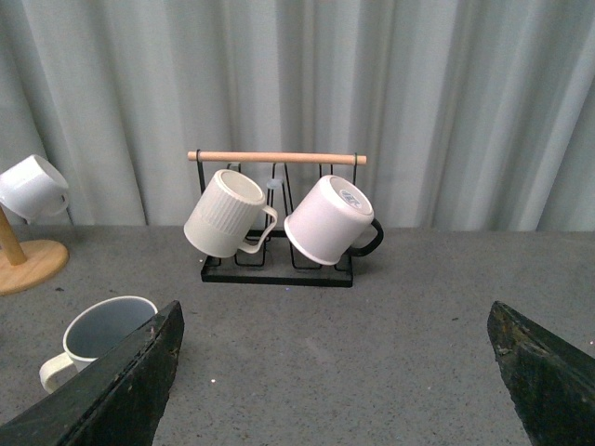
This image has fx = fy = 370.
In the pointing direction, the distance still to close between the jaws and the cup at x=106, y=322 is 0.197 m.
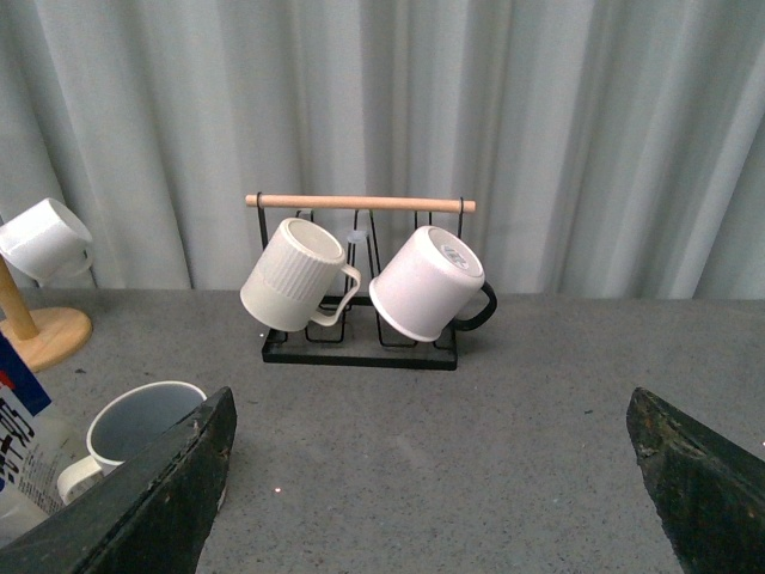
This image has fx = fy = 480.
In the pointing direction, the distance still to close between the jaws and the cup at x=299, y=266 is 0.338 m.
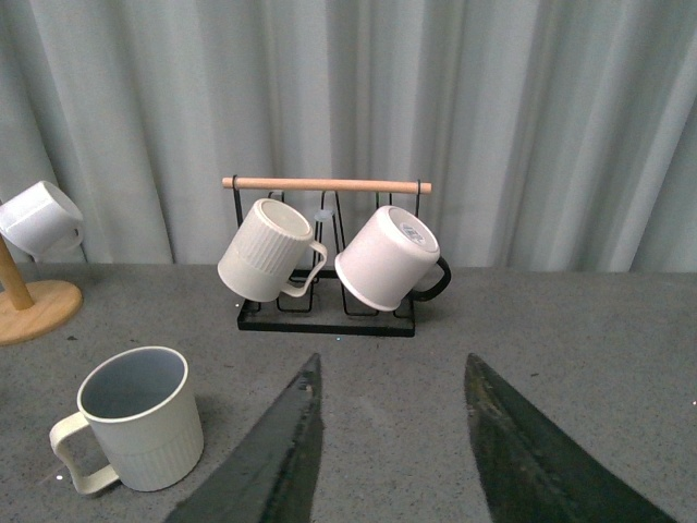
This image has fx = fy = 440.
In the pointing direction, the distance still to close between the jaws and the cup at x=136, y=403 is 0.193 m.
